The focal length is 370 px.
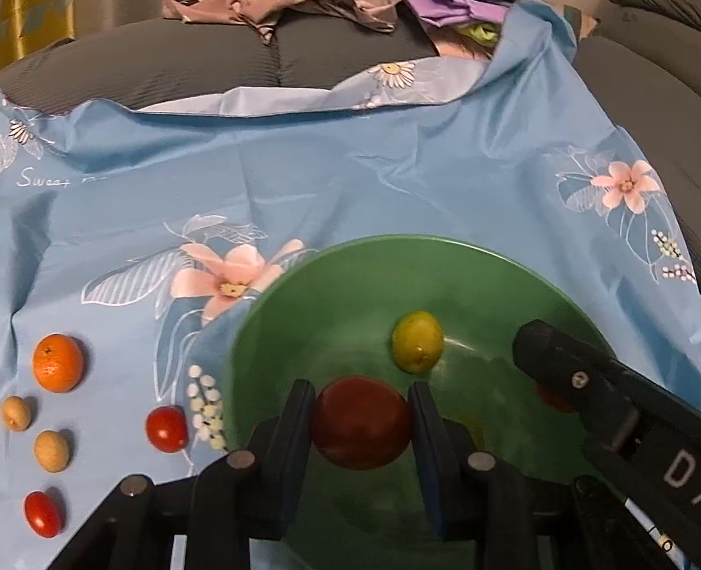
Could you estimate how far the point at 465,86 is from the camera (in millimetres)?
477

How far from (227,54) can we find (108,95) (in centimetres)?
18.2

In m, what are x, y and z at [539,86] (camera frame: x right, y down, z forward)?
(0.321, -0.350, 0.499)

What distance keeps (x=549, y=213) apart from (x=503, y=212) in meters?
0.071

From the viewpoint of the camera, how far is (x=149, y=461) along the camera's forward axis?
0.177m

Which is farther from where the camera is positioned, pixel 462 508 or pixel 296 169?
pixel 296 169

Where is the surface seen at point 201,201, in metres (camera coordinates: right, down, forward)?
(-0.158, -0.089, 0.354)

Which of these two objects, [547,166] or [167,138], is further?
[547,166]

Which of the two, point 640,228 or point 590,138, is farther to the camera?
point 590,138

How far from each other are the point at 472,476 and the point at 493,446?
160mm

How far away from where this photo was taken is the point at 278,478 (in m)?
0.072

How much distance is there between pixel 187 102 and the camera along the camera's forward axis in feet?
1.355

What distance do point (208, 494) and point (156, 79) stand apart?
531mm

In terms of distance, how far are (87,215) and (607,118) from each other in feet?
2.577

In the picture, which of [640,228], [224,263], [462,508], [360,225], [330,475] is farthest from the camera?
[640,228]

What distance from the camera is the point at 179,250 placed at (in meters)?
0.260

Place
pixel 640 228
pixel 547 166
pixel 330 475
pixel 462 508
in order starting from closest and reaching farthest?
pixel 462 508 < pixel 330 475 < pixel 640 228 < pixel 547 166

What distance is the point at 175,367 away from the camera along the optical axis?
0.210 m

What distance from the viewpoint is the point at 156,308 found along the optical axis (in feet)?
0.788

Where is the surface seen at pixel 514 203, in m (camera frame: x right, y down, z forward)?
(0.213, -0.109, 0.433)

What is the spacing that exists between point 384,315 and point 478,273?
0.070 m

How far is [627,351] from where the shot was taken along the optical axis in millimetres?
279

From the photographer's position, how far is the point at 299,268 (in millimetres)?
191
